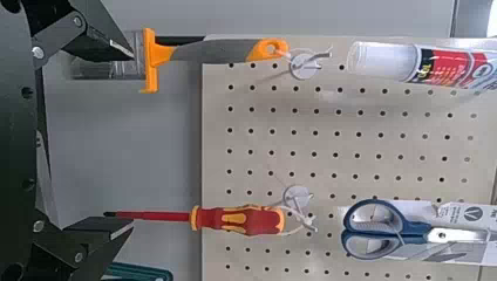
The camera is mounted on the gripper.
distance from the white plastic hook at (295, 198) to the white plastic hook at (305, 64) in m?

0.181 m

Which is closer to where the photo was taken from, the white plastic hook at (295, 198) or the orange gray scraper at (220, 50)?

The orange gray scraper

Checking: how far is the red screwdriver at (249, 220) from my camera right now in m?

0.260 m

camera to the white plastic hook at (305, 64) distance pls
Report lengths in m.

0.329 m

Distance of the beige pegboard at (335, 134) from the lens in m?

0.342 m

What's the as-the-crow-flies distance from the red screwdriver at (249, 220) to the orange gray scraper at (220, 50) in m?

0.174 m

